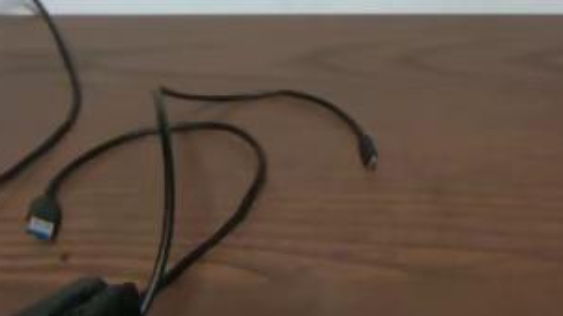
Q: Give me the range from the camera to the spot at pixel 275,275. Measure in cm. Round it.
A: 33 centimeters.
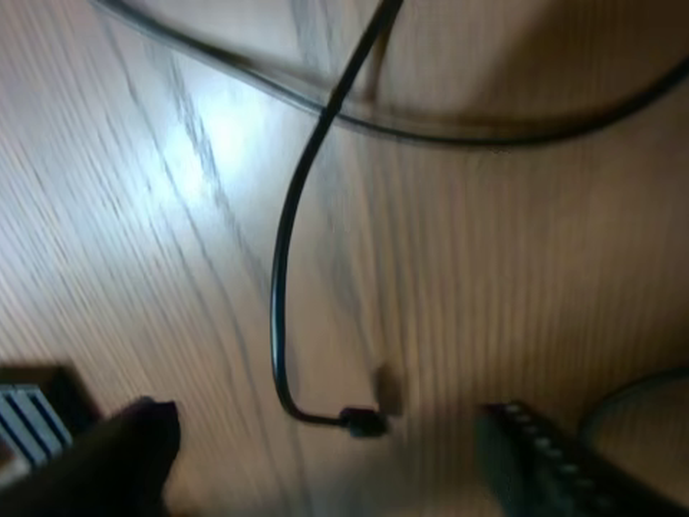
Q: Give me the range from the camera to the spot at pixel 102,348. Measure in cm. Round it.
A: 27 centimeters.
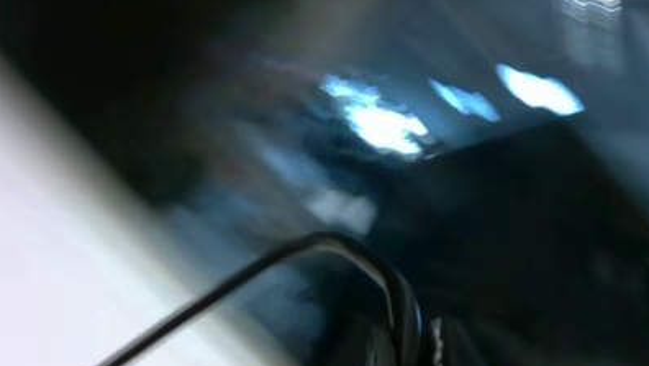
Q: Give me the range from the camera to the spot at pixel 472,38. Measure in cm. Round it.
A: 247 centimeters.
